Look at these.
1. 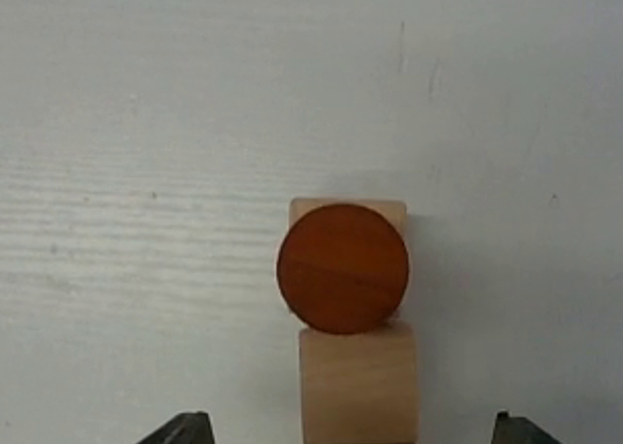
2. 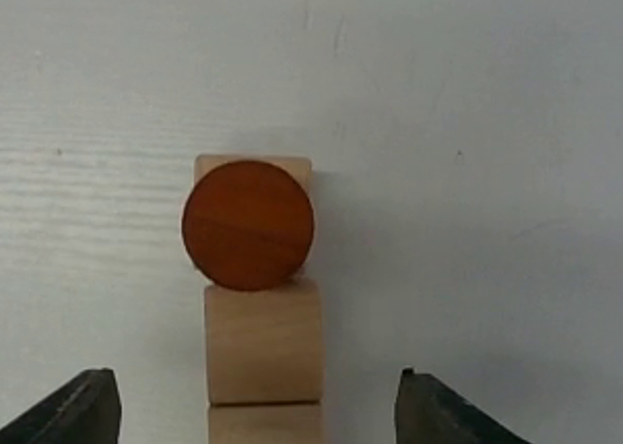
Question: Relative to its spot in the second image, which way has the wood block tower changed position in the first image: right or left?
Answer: Right

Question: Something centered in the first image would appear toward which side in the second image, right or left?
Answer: Left

